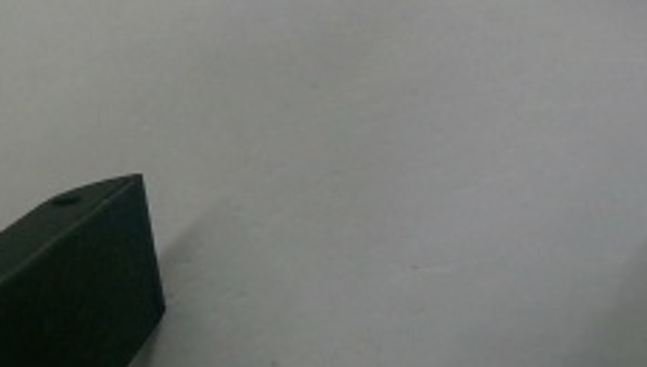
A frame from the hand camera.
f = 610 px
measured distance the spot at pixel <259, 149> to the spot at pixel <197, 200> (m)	0.014
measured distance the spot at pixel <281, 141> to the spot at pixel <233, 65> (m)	0.019
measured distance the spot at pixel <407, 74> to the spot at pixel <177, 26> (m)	0.046
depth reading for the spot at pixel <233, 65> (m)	0.120
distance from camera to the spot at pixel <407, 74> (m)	0.115
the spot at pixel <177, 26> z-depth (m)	0.125
